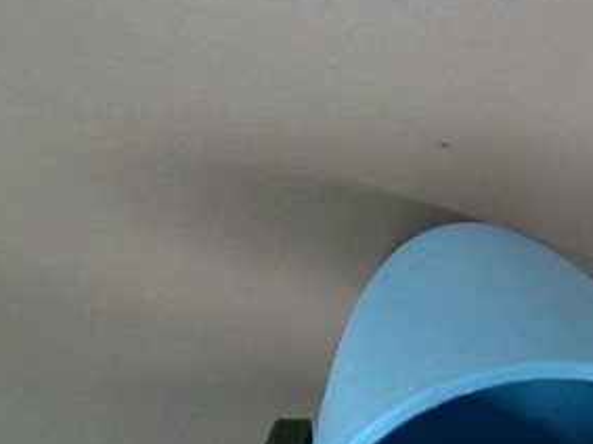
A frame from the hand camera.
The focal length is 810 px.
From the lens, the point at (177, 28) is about 21 centimetres away.
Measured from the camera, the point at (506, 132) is 21 centimetres away.
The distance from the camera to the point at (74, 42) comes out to 21 centimetres.
